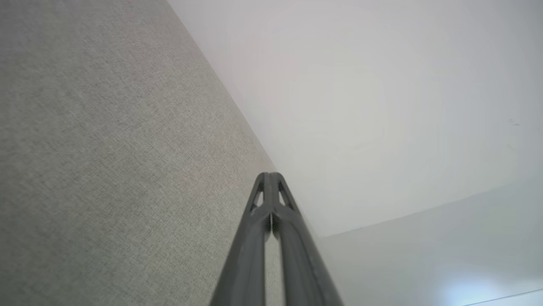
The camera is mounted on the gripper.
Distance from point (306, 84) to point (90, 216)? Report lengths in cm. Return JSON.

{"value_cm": 52.2}

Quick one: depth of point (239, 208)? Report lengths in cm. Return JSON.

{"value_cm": 27.4}

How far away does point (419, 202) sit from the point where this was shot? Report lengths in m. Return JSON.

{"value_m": 0.726}

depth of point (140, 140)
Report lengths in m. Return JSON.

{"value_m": 0.191}

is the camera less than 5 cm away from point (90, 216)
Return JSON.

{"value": false}

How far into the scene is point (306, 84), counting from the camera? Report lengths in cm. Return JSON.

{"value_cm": 56.4}

